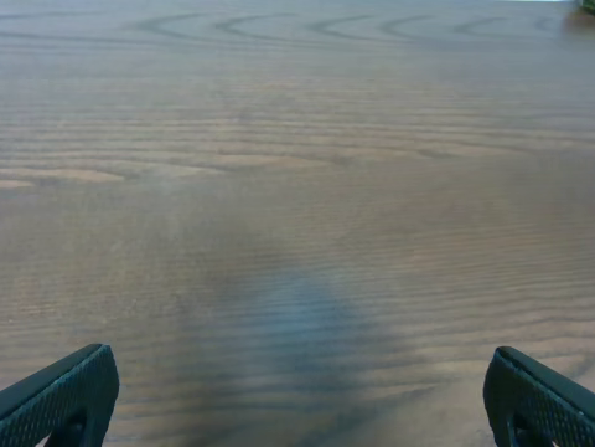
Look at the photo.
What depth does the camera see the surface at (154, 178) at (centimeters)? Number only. 30.2
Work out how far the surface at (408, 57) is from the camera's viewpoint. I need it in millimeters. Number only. 464
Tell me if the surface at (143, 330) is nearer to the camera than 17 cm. no
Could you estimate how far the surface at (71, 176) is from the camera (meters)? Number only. 0.295
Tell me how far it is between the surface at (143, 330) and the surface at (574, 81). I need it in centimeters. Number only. 52.7
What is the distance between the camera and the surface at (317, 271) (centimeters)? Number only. 26.1
